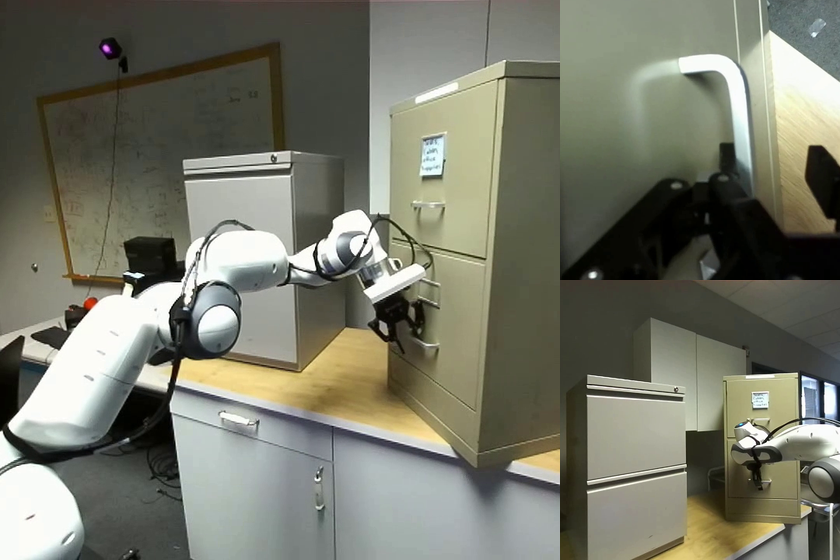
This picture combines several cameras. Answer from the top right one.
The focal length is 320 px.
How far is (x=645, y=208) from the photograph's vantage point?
0.349 feet

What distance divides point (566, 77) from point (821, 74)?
305 mm

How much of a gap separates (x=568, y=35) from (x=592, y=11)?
0.61 inches

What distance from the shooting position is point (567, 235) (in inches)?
4.03

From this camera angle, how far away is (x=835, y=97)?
341 mm

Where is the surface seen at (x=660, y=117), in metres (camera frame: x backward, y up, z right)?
(-0.151, 0.011, -0.019)

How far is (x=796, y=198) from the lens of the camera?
37.3cm

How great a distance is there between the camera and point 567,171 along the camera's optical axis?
103 millimetres

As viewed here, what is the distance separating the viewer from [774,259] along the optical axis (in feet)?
0.25

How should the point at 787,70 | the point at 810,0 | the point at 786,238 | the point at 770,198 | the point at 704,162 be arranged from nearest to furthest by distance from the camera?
the point at 786,238, the point at 704,162, the point at 770,198, the point at 787,70, the point at 810,0

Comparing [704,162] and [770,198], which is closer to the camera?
[704,162]

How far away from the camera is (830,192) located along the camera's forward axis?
13.3 centimetres

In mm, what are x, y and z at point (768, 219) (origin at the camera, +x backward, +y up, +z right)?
(-94, -24, 20)

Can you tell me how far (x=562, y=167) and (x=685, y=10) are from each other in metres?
0.12

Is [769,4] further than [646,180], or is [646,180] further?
[769,4]

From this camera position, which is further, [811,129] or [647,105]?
[811,129]

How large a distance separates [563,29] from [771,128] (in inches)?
10.78

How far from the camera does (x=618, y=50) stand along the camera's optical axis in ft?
0.42

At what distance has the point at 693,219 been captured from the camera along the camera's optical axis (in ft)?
0.39

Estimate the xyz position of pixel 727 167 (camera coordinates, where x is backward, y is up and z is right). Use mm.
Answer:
(-140, -12, 12)

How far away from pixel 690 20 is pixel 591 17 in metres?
0.08

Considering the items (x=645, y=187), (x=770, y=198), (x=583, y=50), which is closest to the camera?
(x=583, y=50)

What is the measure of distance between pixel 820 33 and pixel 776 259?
4.081 ft
